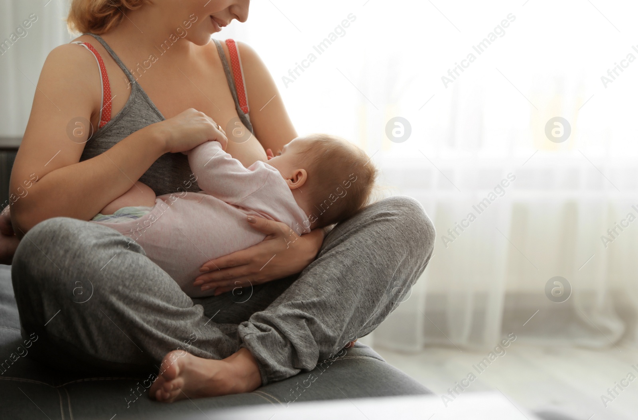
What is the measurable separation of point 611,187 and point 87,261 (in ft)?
7.09

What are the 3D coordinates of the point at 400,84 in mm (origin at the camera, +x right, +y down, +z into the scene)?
(320, -491, 1934)

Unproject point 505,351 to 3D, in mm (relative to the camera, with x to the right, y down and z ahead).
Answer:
(775, 589, 2053)

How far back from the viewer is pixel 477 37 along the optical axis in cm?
195

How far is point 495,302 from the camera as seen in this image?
6.81ft

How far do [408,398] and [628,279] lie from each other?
1924 mm

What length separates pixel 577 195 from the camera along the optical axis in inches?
83.4

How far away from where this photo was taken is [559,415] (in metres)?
0.75

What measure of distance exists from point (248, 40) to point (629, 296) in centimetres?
197

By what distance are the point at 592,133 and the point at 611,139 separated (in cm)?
8

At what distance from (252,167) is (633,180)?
190cm

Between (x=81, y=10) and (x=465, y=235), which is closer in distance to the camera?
(x=81, y=10)

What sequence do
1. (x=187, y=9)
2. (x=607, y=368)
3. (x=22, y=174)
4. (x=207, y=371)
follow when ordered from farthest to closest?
(x=607, y=368) → (x=187, y=9) → (x=22, y=174) → (x=207, y=371)

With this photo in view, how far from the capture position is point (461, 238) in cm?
206

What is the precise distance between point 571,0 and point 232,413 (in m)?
2.11

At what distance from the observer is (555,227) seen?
2135 mm

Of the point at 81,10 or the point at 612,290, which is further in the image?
the point at 612,290

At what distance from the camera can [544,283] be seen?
7.15 feet

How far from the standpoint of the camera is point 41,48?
176cm

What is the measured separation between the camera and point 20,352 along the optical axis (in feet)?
2.56

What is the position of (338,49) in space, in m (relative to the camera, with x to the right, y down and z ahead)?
(0.08, -0.61, 1.88)

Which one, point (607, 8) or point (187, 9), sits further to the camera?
point (607, 8)

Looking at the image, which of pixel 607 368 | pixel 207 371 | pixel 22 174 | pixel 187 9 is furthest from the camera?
pixel 607 368
